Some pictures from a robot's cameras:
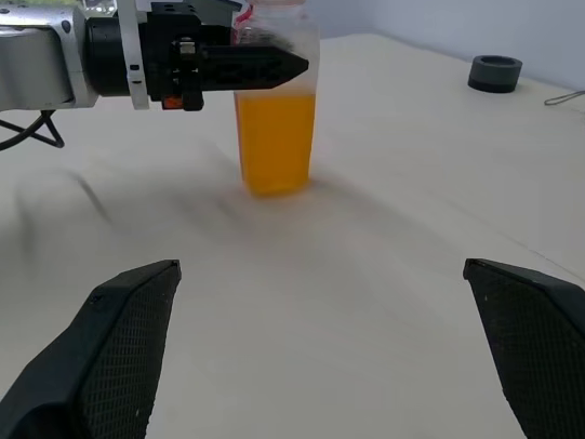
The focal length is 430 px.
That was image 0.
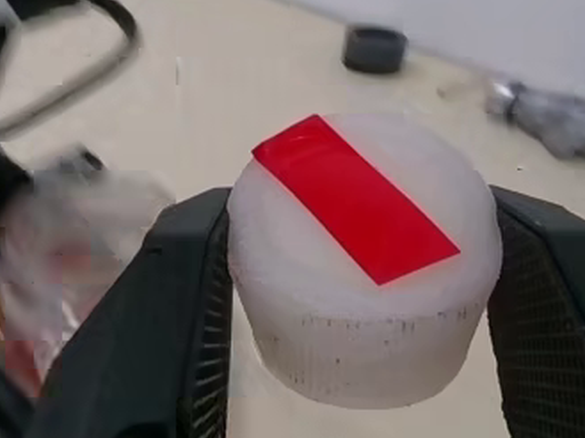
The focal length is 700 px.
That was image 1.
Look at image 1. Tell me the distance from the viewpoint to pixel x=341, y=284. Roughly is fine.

0.08m

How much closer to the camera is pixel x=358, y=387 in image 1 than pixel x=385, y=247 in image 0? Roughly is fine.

0.22m

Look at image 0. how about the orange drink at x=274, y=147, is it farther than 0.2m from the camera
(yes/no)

yes

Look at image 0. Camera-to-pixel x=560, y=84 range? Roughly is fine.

0.63m

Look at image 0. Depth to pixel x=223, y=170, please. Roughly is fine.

0.40m

